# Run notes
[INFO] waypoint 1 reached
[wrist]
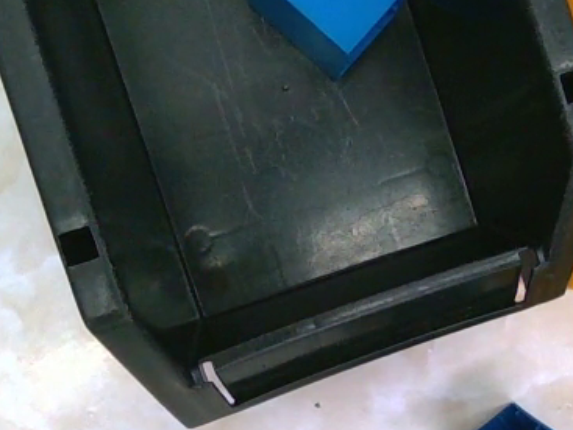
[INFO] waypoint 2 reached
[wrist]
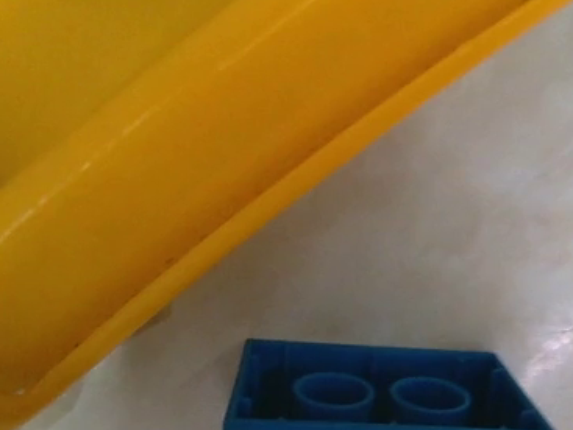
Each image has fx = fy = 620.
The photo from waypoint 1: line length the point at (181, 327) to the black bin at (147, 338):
3.5 cm
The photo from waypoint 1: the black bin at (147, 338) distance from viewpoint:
13.7 cm
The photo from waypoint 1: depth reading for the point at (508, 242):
17.9 cm
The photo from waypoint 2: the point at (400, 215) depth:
11.0 cm
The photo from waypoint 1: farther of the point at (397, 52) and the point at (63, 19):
The point at (397, 52)
